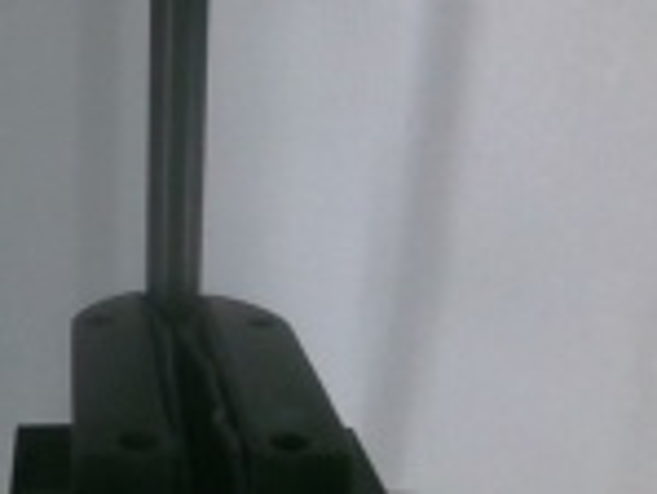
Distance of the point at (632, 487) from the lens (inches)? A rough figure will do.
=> 6 inches
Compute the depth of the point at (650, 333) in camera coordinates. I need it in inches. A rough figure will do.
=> 6 inches
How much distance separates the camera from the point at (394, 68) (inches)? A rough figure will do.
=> 6 inches
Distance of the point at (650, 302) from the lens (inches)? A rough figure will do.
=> 6 inches
